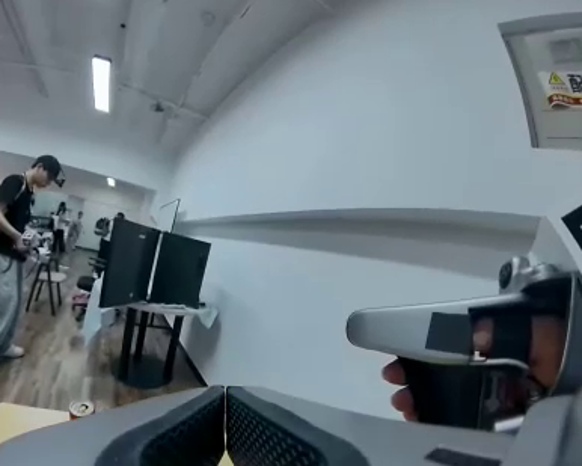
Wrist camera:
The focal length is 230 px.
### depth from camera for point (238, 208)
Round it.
About 64 inches.

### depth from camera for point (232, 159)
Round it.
About 78 inches.

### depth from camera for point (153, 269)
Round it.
About 49 inches.

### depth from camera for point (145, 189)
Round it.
About 158 inches.

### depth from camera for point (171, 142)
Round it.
About 155 inches.

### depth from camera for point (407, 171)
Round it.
About 32 inches.

